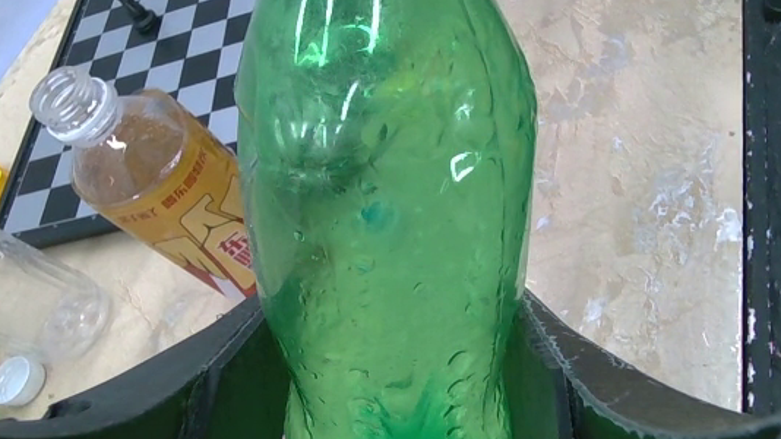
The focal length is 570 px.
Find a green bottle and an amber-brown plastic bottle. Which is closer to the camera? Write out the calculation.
Green bottle: pixel (388, 103), depth ~ 8.3 cm
Amber-brown plastic bottle: pixel (151, 169), depth ~ 25.1 cm
Comparison: 8.3 < 25.1
Closer to the camera: green bottle
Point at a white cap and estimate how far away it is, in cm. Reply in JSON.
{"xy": [18, 381], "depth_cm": 37.8}
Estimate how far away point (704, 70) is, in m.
0.364
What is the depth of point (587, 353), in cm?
9.5
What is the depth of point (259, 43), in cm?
8.8
